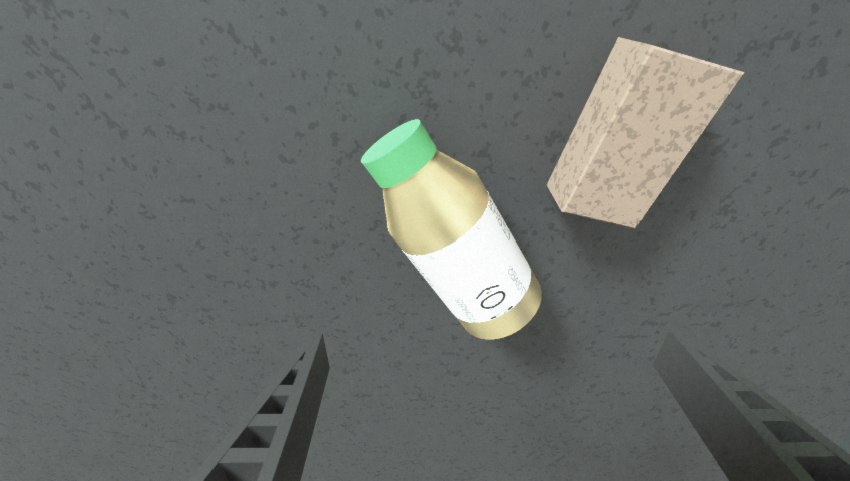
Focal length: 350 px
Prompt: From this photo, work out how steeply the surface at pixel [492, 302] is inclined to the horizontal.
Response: roughly 10 degrees

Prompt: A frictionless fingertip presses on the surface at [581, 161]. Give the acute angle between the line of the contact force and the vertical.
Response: roughly 90 degrees

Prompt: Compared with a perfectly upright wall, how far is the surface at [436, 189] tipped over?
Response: roughly 50 degrees

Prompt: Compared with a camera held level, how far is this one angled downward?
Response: roughly 55 degrees

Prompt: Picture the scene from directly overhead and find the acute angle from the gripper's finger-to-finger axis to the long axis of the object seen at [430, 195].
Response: roughly 58 degrees

